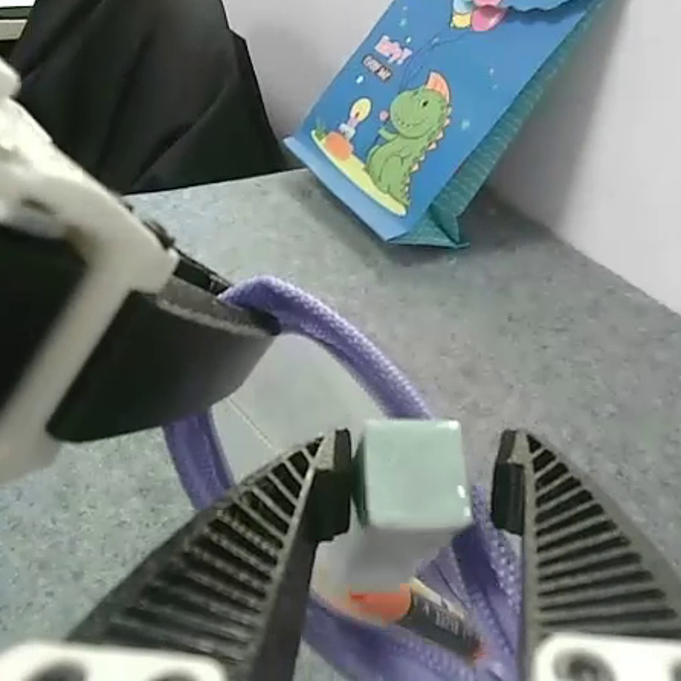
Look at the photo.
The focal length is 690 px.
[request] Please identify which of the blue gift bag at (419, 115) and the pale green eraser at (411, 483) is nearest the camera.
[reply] The pale green eraser
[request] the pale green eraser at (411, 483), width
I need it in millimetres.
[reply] ~19 millimetres
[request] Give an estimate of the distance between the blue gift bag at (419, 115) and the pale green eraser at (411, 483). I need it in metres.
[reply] ~0.456 metres
